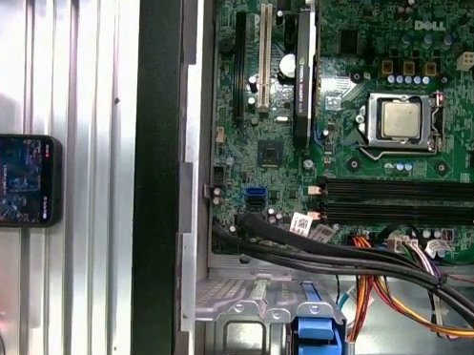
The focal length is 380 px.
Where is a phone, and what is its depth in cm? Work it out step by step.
Pixel: (18, 180)
Edges: (20, 135), (20, 226)
Size in pixels = 226 - 135 = 91 px
Physical size ≈ 7.9 cm
Distance from the camera = focal length · physical size / size in pixels = 380 · 7.9 / 91 = 33.0 cm
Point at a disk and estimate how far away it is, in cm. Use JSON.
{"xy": [319, 348], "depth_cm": 18.1}
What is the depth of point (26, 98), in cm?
33.6
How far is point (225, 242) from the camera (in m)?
0.28
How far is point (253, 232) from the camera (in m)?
0.26
